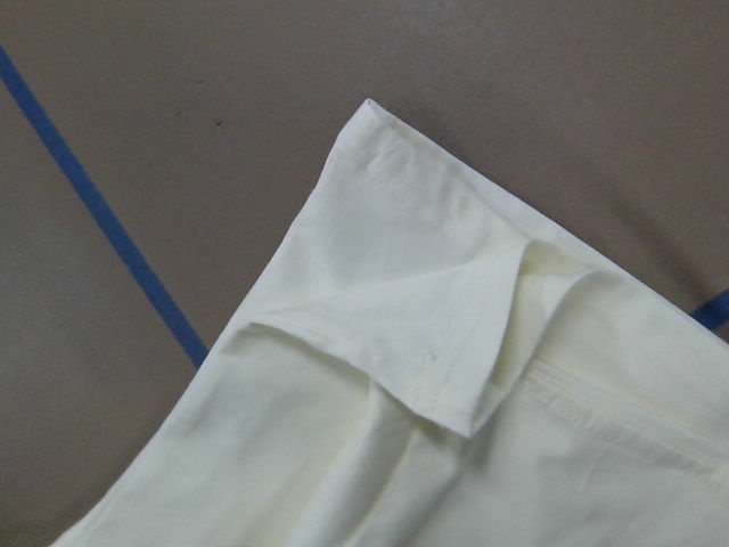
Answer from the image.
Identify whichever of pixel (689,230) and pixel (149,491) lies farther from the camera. Pixel (149,491)
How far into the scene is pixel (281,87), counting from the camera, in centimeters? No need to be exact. 23 cm
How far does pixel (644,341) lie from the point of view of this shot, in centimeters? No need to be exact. 19 cm
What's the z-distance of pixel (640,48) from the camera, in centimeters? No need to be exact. 20 cm
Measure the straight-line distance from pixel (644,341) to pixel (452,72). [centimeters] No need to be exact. 13 cm
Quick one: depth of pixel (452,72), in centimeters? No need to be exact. 21 cm
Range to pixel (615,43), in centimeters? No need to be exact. 20 cm
